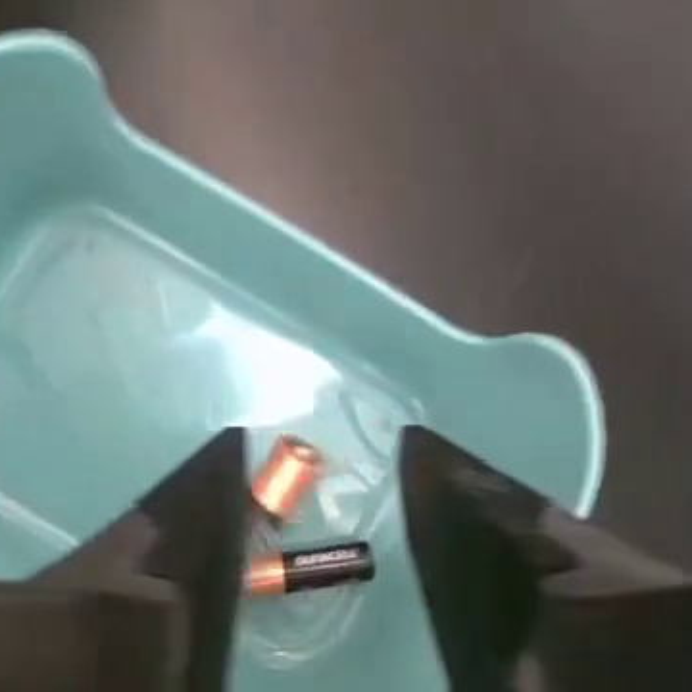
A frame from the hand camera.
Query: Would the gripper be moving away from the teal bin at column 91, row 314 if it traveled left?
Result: Nope
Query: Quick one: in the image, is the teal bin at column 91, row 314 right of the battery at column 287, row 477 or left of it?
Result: Left
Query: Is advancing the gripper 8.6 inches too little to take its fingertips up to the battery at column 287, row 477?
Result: Nope
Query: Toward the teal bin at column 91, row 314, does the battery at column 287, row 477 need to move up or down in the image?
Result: Up
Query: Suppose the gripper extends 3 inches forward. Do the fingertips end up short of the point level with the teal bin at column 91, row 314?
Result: Yep
